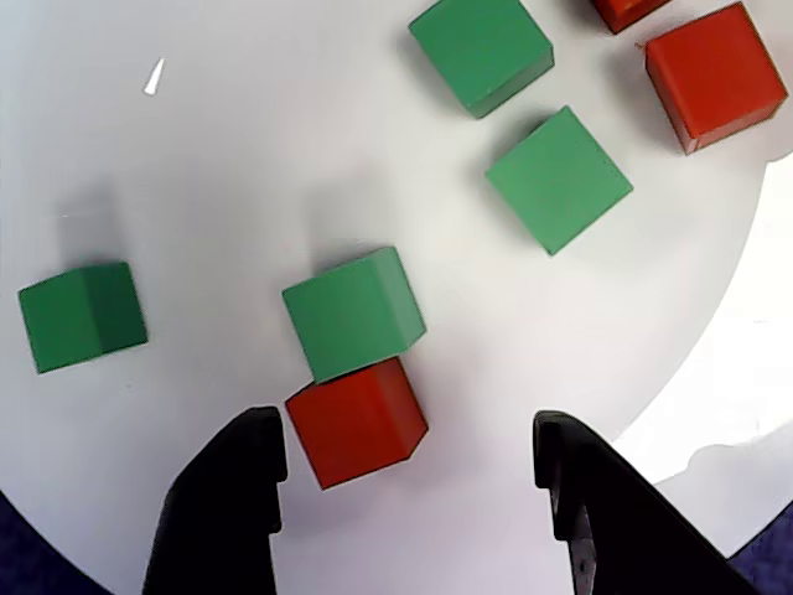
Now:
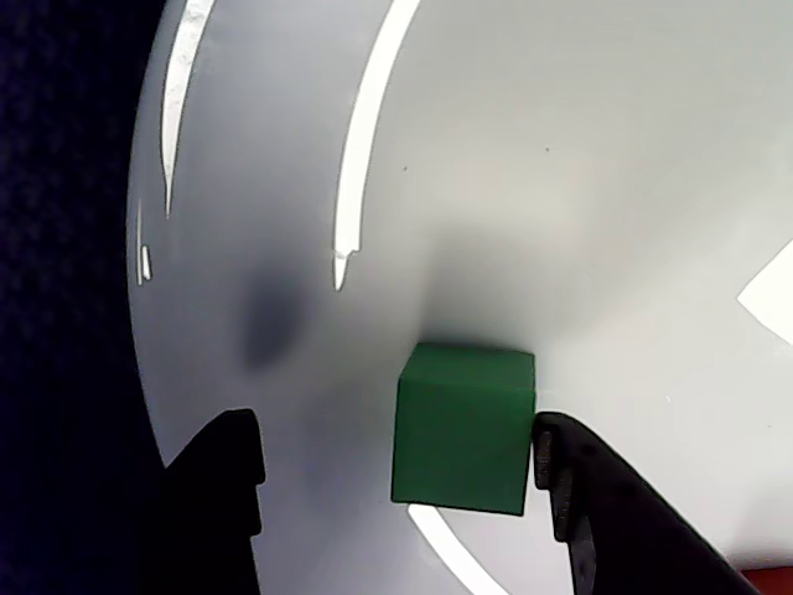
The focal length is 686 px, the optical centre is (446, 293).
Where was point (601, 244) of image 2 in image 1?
[166, 196]
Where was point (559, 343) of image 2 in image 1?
[165, 261]
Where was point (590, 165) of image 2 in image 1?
[149, 158]
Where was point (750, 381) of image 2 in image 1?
[283, 235]
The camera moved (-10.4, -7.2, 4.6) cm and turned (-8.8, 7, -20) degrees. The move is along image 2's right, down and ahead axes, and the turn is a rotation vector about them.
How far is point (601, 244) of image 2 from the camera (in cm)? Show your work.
Same point in image 1: (166, 196)
Lens distortion: too large to triangulate
Depth ≈ 10.9 cm
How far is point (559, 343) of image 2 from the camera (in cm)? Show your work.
Same point in image 1: (165, 261)
Lens distortion: too large to triangulate
Depth ≈ 11.3 cm
